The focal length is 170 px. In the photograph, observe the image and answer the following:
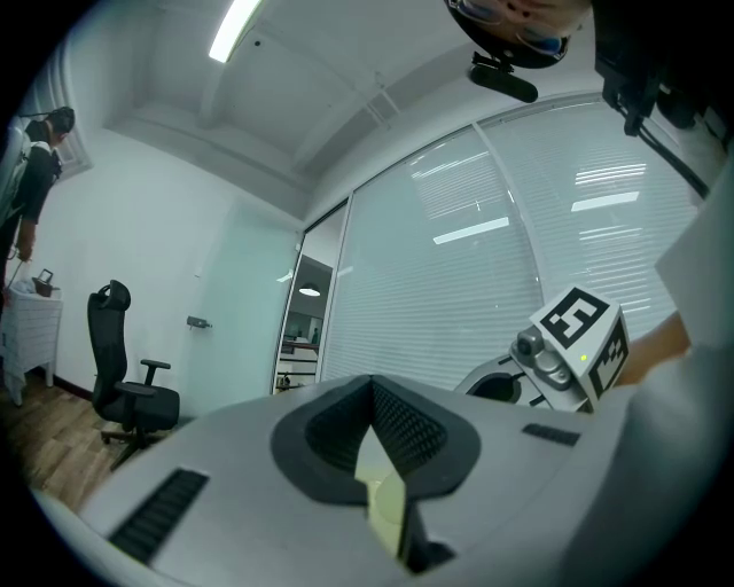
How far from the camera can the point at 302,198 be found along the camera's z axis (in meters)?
2.19

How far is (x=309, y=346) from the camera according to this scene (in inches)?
85.35

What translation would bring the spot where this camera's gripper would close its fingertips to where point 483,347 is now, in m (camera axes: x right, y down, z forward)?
(0.380, 0.138, 0.394)

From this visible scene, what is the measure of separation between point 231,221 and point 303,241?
878mm

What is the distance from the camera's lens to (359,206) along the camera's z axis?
51.55 inches

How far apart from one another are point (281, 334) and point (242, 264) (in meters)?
0.85

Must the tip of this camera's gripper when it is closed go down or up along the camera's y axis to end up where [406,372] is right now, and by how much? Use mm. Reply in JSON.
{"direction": "down", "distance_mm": 279}

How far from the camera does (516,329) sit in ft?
1.47

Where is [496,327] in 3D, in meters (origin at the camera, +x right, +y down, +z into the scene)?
(0.428, 0.121, 0.496)

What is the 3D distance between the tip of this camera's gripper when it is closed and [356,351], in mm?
815

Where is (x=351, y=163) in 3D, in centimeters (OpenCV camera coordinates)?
(-19.3, -149.8, 174.7)

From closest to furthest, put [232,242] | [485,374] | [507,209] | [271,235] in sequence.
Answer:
[485,374] → [507,209] → [232,242] → [271,235]

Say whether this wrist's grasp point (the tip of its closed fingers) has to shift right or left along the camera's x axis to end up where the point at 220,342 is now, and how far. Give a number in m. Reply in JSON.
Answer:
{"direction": "left", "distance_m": 1.396}

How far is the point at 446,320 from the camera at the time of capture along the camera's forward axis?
2.038ft

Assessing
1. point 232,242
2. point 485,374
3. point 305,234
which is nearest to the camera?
point 485,374

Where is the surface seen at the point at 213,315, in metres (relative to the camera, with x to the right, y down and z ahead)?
(-1.439, 0.231, 1.293)

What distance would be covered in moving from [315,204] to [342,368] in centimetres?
199.9

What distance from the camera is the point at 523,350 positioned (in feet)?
0.41

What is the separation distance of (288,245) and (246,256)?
517mm

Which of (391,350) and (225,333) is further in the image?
(225,333)

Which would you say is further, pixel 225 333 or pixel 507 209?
pixel 225 333

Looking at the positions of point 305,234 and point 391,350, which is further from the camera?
point 305,234

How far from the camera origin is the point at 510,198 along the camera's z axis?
1.785 ft

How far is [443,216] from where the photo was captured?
760 mm

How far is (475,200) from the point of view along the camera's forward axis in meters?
0.66

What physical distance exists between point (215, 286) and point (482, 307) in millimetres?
2016

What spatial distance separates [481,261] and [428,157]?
85.4 centimetres
